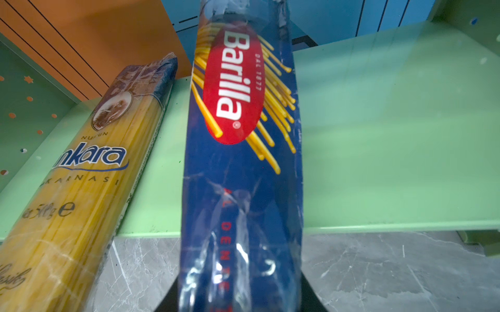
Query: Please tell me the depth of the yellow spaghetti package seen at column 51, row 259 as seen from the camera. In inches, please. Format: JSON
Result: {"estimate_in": 4.1}
